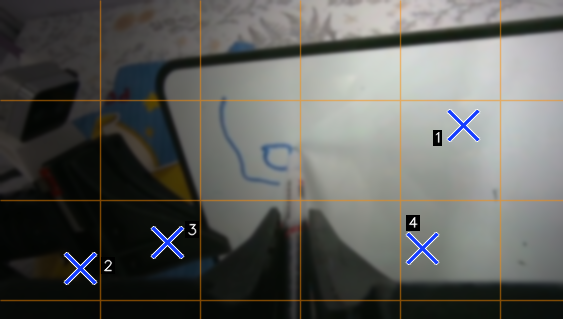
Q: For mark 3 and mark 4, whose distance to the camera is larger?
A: mark 3
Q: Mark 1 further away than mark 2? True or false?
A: false
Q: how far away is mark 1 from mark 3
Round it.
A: 21cm
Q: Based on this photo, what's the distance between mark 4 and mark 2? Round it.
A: 23cm
